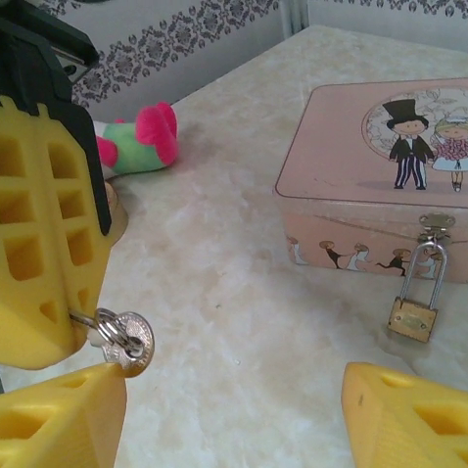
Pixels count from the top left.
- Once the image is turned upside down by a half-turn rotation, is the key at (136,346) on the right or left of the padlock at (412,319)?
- Right
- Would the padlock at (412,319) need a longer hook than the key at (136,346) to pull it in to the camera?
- Yes
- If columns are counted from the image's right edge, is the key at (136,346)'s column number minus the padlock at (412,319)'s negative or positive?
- Positive
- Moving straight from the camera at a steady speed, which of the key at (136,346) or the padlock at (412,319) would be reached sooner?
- The key
